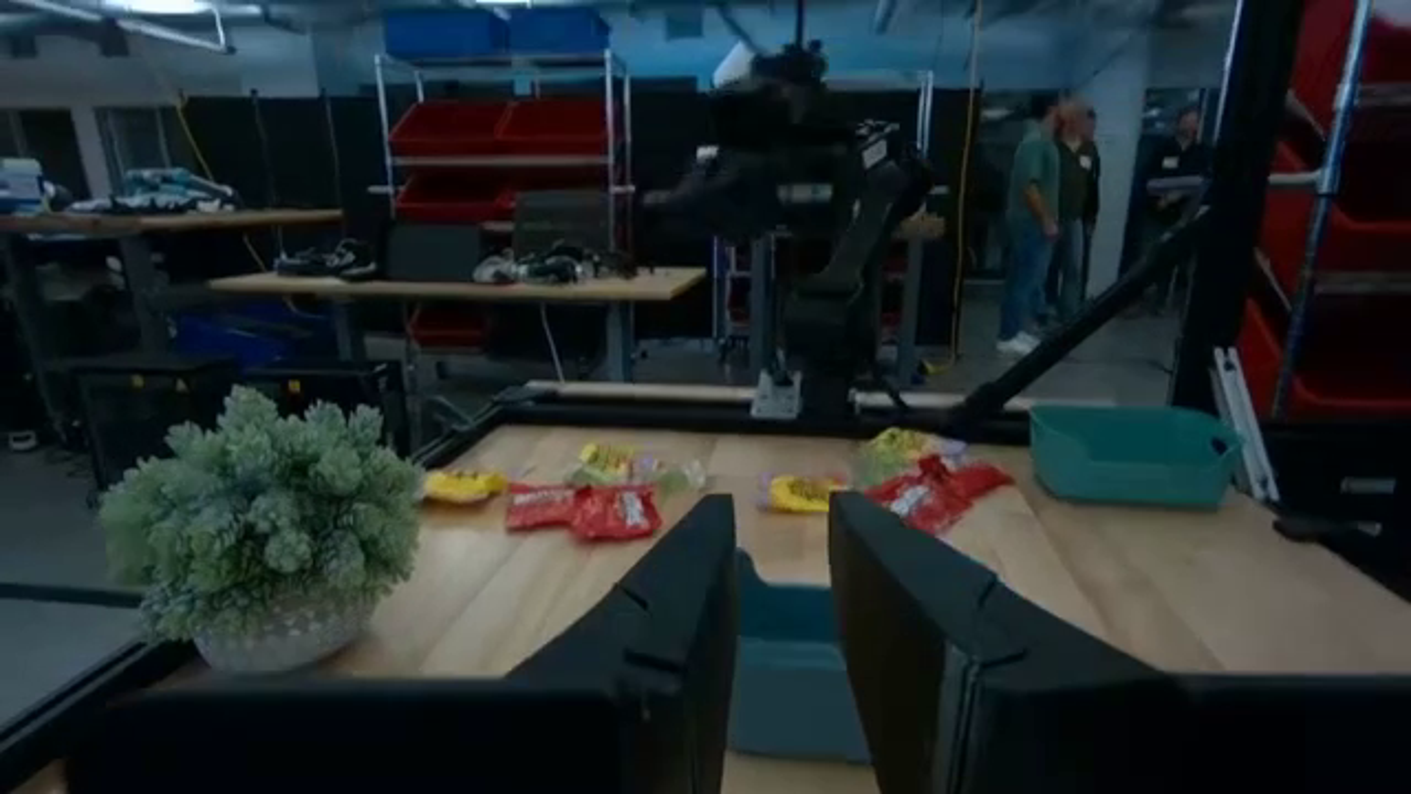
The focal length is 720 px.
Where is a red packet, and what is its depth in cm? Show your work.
Pixel: (614, 517)
Edge pixels: (576, 512), (658, 512)
Size in the image = 658 - 576 = 82 px
Real size ≈ 6.5 cm
Depth = focal length × real size / size in the image = 720 × 6.5 / 82 = 57.1 cm
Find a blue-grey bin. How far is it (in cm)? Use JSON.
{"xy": [790, 702], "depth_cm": 32.0}
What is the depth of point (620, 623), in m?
0.067
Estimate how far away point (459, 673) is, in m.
0.384
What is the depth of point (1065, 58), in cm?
397.7
